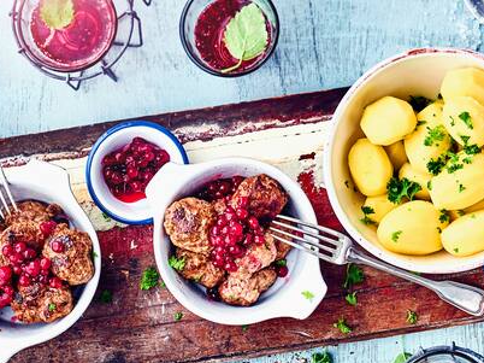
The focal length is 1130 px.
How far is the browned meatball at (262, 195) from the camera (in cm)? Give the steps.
Edge pixels: (228, 200), (287, 200)
Real size ≈ 4.7 cm
Apparent size = 287 - 228 = 59 px
Distance = focal length * real size / apparent size = 1130 * 4.7 / 59 = 90.0 cm
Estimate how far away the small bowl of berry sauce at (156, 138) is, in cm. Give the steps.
Edge pixels: (159, 124), (103, 213)
Real size ≈ 8.7 cm
Apparent size = sqrt((159 - 103)^2 + (213 - 124)^2) = 105 px
Distance = focal length * real size / apparent size = 1130 * 8.7 / 105 = 93.6 cm
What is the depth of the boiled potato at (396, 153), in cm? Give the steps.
Edge pixels: (391, 144), (400, 167)
Real size ≈ 1.9 cm
Apparent size = sqrt((400 - 391)^2 + (167 - 144)^2) = 25 px
Distance = focal length * real size / apparent size = 1130 * 1.9 / 25 = 85.9 cm
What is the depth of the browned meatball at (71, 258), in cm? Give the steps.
Edge pixels: (68, 226), (68, 284)
Real size ≈ 4.6 cm
Apparent size = 284 - 226 = 58 px
Distance = focal length * real size / apparent size = 1130 * 4.6 / 58 = 89.6 cm
